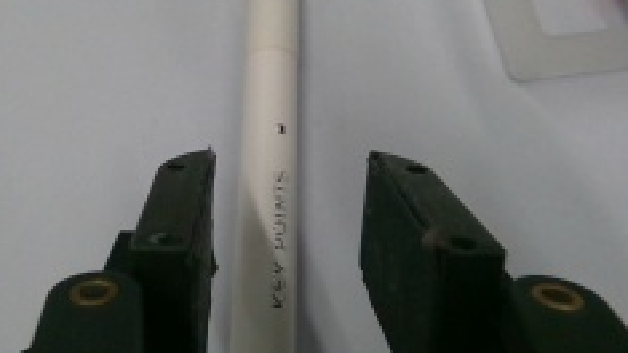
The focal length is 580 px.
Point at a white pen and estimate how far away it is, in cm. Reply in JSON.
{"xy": [263, 346], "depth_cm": 11.3}
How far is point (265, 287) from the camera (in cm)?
11.7
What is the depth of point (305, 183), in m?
0.134
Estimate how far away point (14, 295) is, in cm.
13.0
